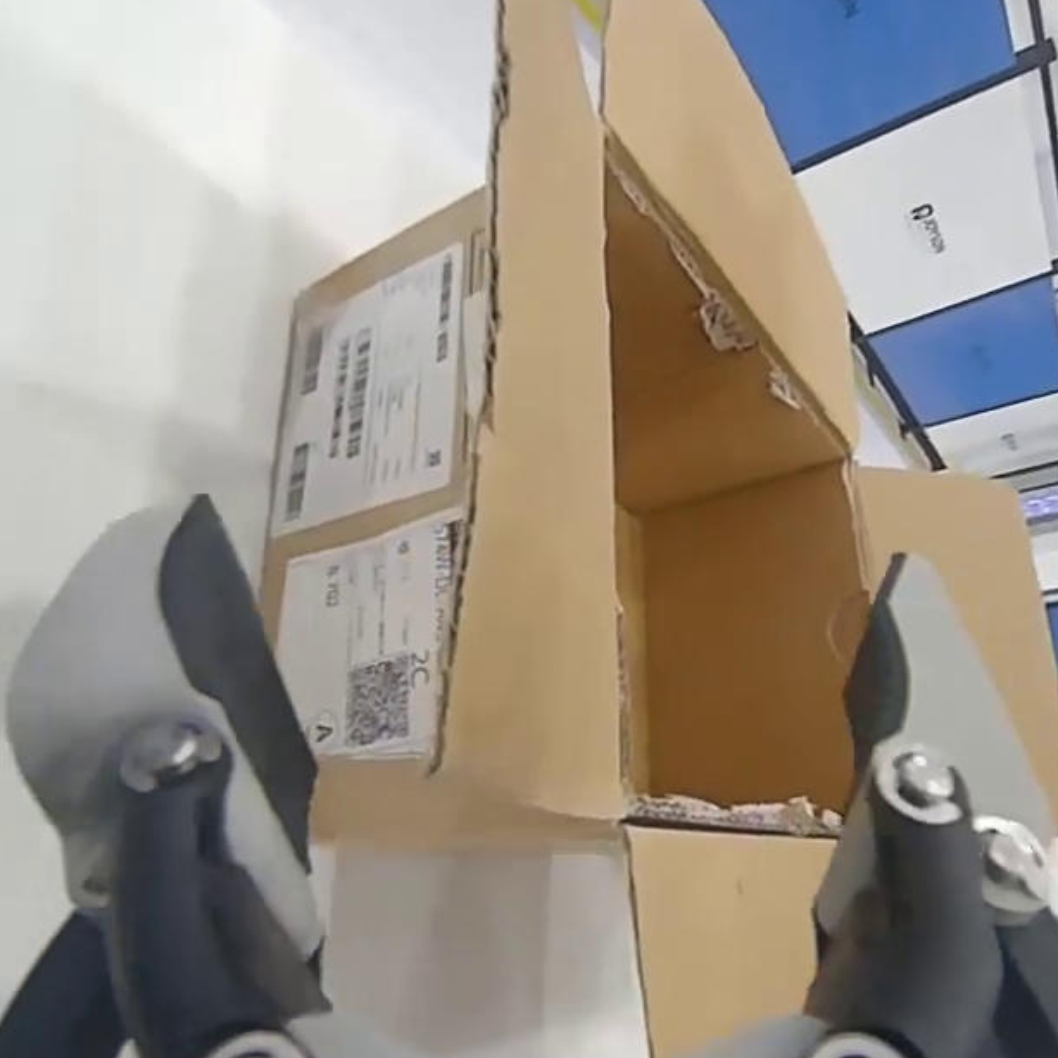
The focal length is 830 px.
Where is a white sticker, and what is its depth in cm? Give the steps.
Pixel: (368, 608)
Edges: (346, 755), (374, 539)
Apparent span = sqrt((374 - 346)**2 + (755 - 539)**2) = 218 px
True span ~ 7.2 cm
Depth = focal length * true span / apparent span = 830 * 7.2 / 218 = 27.4 cm
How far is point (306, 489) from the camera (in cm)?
31.6
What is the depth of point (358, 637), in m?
0.272
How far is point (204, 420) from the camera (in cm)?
31.5
